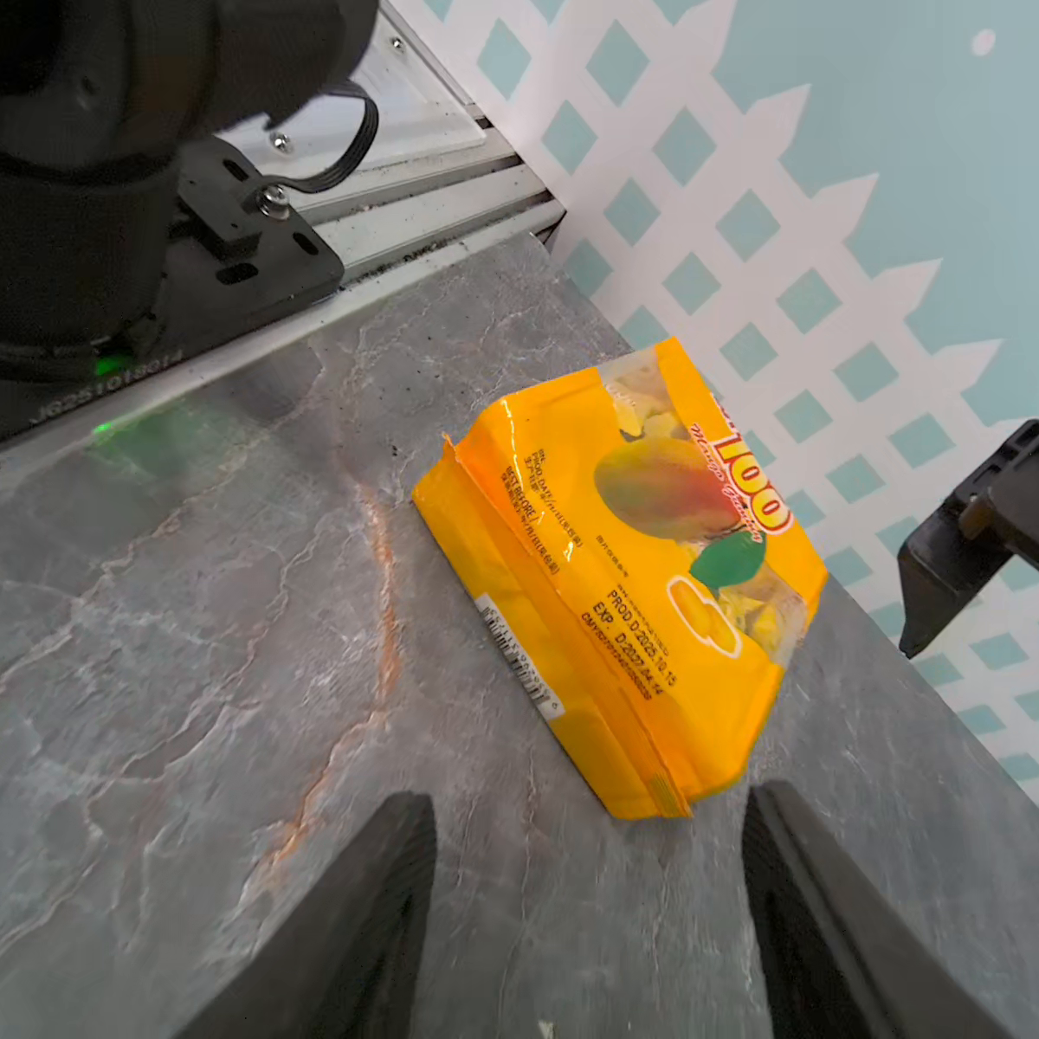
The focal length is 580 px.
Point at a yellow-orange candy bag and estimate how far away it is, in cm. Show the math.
Pixel: (616, 577)
Opposite edges: (519, 392), (755, 746)
Span in pixels = sqrt((755 - 519)^2 + (746 - 392)^2) = 425 px
True span: about 13.3 cm
Distance from the camera = focal length * true span / span in pixels = 580 * 13.3 / 425 = 18.2 cm
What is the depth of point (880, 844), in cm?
30.8
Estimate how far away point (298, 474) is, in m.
0.199
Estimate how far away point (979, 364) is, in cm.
36.9
